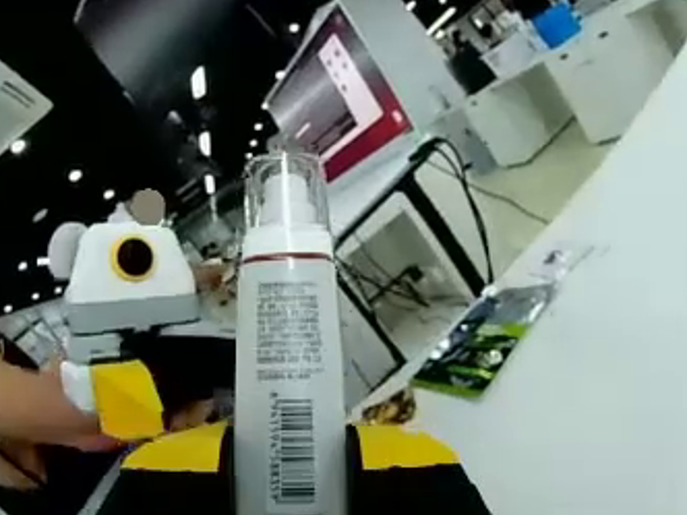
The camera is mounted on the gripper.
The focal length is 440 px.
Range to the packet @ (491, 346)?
The depth is 0.412 metres.
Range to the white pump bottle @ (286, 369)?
The depth is 0.111 metres.
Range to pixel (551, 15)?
The depth is 2.493 metres.
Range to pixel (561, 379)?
The depth is 0.308 metres.
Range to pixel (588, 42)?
The depth is 2.198 metres.
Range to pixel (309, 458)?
The depth is 0.103 metres.
